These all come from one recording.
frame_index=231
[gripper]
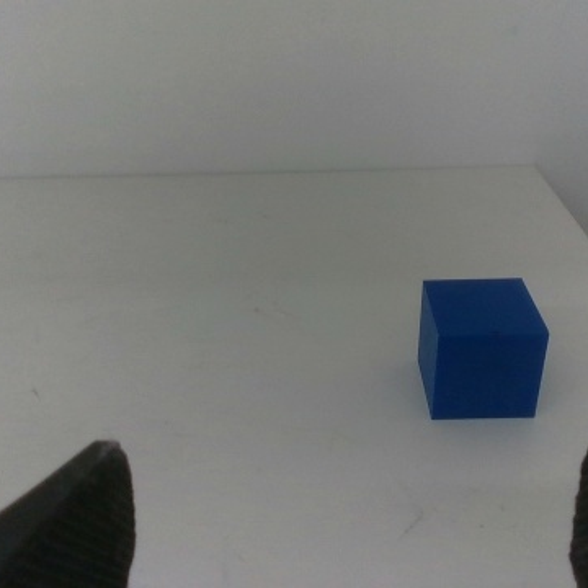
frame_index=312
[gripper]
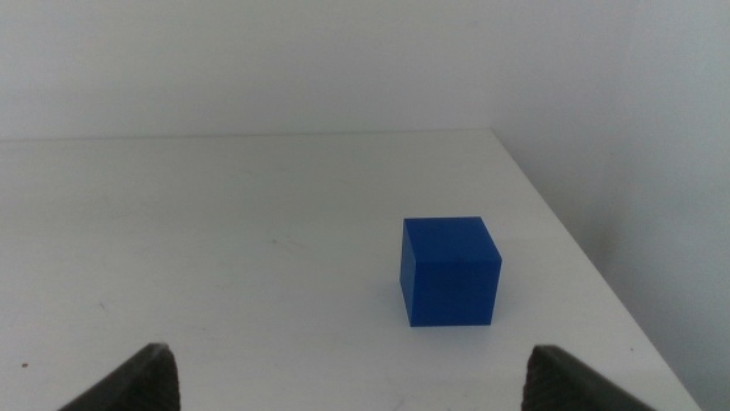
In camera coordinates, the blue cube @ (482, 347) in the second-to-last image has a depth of 34.1 centimetres.
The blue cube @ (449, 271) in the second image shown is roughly 6.3 centimetres across.
